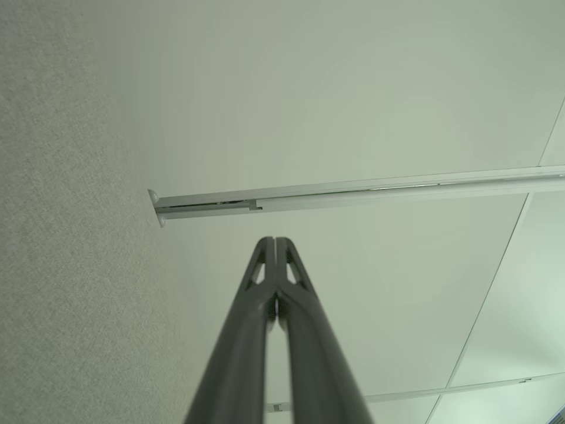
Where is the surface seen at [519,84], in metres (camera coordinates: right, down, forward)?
(0.560, -0.301, 0.665)

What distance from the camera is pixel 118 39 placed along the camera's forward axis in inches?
22.79

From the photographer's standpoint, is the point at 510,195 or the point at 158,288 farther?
the point at 510,195

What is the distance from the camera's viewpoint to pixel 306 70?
63.3 cm

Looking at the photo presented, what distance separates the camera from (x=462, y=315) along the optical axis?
1060 mm

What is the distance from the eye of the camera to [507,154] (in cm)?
75.2

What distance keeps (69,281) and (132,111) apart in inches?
21.55

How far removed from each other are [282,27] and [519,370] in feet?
5.706

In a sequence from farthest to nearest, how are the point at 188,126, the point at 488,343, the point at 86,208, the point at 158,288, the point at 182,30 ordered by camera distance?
the point at 488,343
the point at 188,126
the point at 182,30
the point at 158,288
the point at 86,208

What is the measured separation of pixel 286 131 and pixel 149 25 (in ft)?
1.138

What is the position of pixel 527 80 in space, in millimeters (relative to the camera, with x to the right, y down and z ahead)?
(576, -310, 661)

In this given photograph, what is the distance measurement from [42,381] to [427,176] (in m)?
0.833

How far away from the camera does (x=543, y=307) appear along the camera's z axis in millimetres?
1074

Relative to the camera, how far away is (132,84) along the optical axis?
2.038 ft

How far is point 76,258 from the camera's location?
220 millimetres

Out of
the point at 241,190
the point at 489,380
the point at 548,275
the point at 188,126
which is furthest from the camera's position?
the point at 489,380

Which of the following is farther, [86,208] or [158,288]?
[158,288]

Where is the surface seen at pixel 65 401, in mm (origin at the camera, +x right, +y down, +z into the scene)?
(-150, 131, 186)

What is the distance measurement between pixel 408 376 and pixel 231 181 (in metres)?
1.173

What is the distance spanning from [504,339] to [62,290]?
152.8 centimetres

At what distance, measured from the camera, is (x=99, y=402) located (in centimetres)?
21.9

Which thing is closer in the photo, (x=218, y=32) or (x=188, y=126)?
(x=218, y=32)

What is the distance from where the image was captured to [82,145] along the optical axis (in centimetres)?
25.2
